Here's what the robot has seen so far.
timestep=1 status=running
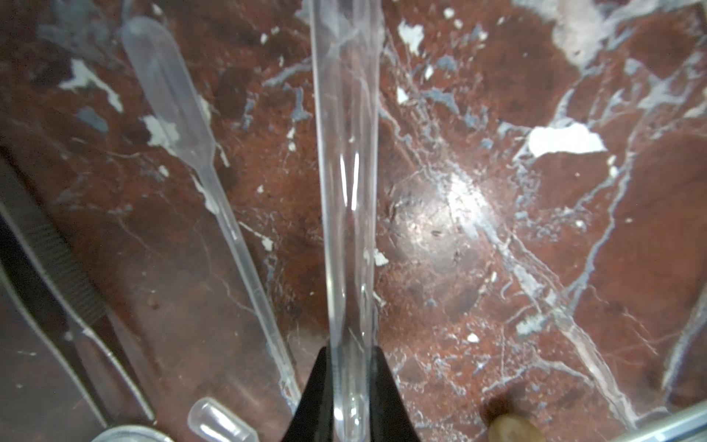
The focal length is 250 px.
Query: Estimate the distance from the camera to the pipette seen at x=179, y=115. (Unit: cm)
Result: Estimated at 7.7 centimetres.
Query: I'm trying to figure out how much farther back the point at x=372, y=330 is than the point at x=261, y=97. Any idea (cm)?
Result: 2.6 centimetres farther.
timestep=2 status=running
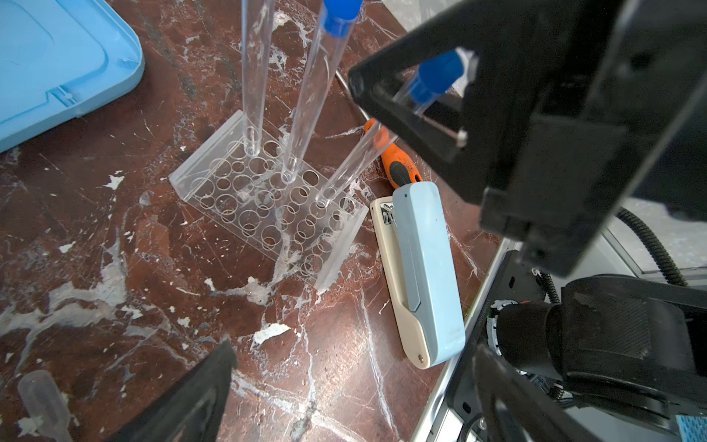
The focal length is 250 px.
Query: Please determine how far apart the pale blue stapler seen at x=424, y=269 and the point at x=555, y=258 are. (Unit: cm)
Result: Looks like 13.7 centimetres.
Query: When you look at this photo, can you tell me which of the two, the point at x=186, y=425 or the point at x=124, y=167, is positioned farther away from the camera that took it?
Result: It's the point at x=124, y=167.
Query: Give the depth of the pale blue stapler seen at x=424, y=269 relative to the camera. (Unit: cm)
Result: It's roughly 20.5 centimetres from the lens.
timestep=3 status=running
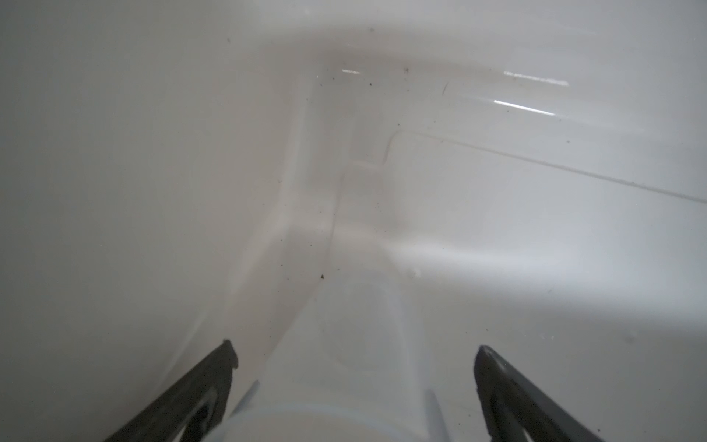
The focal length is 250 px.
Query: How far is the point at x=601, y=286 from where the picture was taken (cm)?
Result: 12.6 centimetres.
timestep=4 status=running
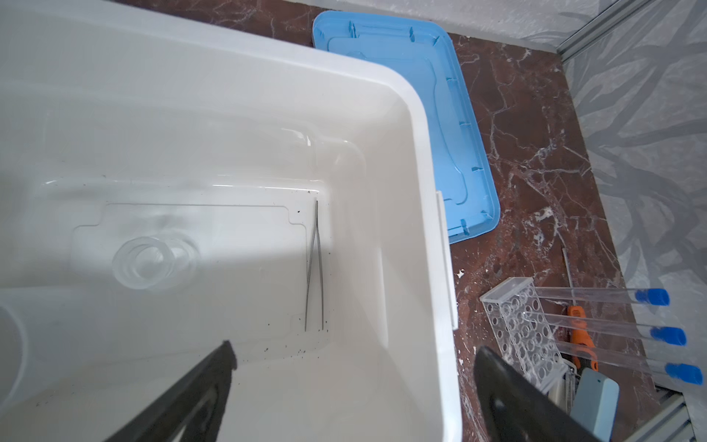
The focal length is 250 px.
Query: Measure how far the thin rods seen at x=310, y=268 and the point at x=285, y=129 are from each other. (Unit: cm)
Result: roughly 15.4 centimetres
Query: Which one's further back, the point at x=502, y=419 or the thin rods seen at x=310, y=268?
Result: The thin rods seen at x=310, y=268 are the more distant one.
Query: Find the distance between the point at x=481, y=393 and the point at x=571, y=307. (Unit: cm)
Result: Best guess: 47.6 centimetres.
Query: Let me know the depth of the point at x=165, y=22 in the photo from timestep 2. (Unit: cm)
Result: Close to 23.4 centimetres.
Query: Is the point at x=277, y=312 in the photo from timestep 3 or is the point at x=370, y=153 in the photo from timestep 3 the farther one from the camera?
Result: The point at x=277, y=312 in the photo from timestep 3 is more distant.
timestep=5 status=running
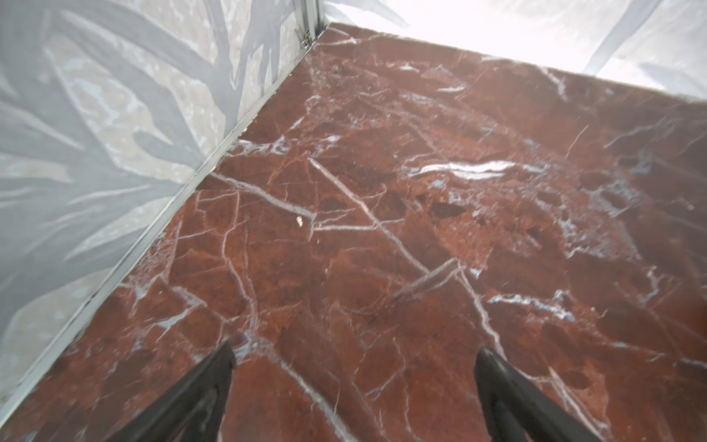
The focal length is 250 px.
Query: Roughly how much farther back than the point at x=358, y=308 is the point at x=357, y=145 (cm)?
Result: Something like 7.1 centimetres.
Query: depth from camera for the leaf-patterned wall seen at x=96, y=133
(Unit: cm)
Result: 19.3 centimetres or so.
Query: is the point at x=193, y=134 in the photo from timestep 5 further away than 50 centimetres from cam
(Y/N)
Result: N.
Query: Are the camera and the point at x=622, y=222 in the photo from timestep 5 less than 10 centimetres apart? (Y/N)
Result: N.
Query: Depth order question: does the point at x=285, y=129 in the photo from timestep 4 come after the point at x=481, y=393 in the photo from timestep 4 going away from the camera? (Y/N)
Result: Y.
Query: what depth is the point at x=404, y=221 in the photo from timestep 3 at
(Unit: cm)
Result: Its depth is about 13.6 centimetres.
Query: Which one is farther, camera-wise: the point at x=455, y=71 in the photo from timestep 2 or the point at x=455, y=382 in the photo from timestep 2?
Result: The point at x=455, y=382 in the photo from timestep 2 is further.
